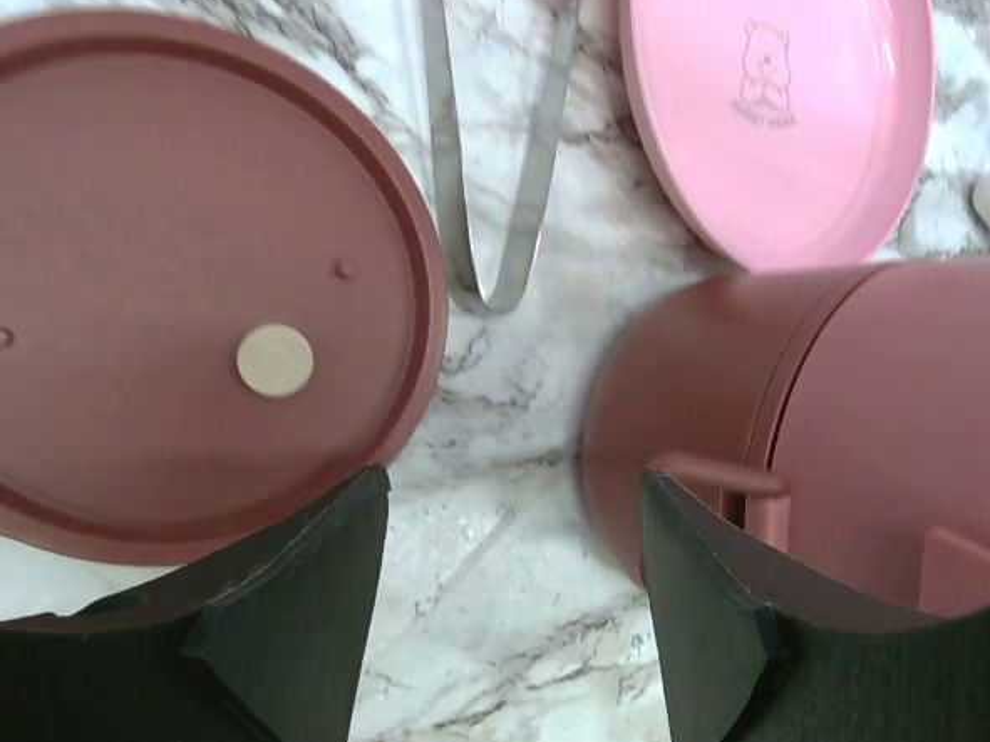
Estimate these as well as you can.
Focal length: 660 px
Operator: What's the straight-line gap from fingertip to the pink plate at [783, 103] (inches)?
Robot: about 10.0 inches
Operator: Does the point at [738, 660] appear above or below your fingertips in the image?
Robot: below
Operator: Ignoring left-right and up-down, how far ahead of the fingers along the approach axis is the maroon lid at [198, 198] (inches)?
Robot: about 3.1 inches
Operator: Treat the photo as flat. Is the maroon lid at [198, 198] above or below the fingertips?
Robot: above
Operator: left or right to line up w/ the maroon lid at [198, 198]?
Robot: left
